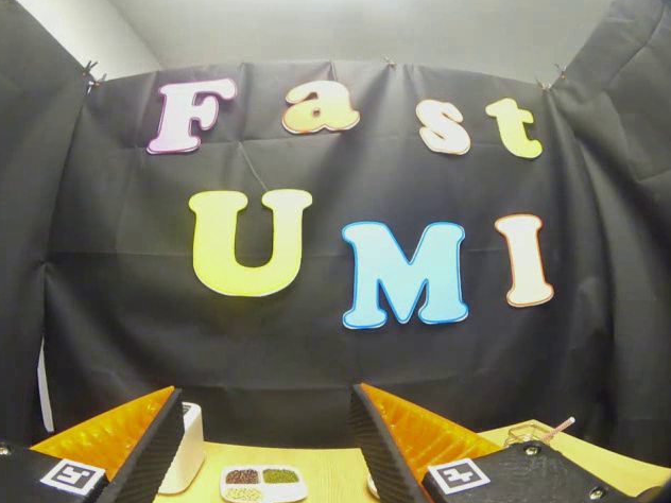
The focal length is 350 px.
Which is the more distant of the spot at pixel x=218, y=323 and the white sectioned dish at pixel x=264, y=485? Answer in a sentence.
The spot at pixel x=218, y=323 is further.
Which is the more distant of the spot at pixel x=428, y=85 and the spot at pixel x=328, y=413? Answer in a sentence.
The spot at pixel x=428, y=85 is further.
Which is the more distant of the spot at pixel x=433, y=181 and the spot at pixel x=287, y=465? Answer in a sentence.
The spot at pixel x=433, y=181 is further.
